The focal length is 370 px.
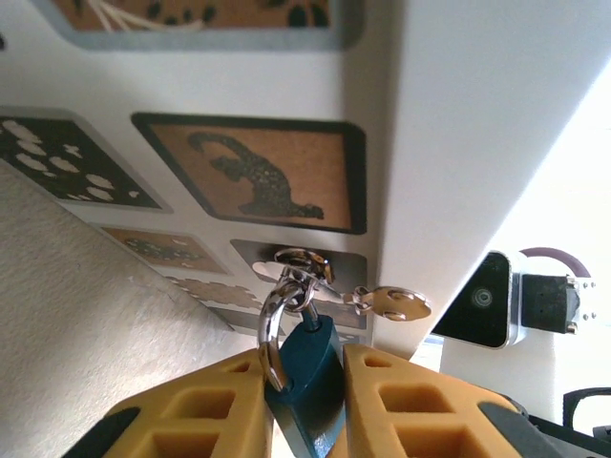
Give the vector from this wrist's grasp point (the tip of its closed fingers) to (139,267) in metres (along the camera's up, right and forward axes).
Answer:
(0.022, -0.049, 0.016)

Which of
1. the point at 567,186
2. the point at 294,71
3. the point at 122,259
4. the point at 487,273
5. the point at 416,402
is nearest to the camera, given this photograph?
the point at 294,71

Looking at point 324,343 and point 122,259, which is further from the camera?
point 122,259

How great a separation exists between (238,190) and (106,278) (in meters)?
0.057

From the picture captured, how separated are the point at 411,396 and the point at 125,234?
0.075 m

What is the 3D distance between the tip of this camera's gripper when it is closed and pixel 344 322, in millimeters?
16

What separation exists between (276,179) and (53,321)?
64 mm

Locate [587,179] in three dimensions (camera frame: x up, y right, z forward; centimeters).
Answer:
(8.4, 51.1, 65.8)

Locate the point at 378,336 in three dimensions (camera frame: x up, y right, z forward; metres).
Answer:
(-0.029, 0.020, 0.098)

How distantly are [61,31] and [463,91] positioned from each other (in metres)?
0.044

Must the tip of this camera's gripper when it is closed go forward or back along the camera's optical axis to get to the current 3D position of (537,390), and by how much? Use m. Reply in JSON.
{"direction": "forward", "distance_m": 0.061}

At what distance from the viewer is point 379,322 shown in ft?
0.293

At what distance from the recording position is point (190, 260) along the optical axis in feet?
0.326

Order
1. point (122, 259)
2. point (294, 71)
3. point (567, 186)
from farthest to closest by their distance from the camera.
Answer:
point (567, 186), point (122, 259), point (294, 71)

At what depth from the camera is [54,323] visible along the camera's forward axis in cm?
8.3

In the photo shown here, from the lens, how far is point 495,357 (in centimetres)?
16.6

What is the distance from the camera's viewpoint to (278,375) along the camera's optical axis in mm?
74

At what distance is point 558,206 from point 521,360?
627 mm

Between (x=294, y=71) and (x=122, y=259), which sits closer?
(x=294, y=71)

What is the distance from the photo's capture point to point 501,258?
15.7 cm

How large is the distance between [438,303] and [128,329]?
87 millimetres

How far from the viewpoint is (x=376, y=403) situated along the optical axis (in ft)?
0.210

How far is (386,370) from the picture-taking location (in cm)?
7.6

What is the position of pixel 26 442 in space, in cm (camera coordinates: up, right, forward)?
(-4.7, -6.0, 8.0)

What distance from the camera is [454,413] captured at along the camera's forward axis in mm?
60

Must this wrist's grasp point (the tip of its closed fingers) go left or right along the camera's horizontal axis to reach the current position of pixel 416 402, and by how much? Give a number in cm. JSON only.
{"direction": "right", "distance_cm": 2.2}
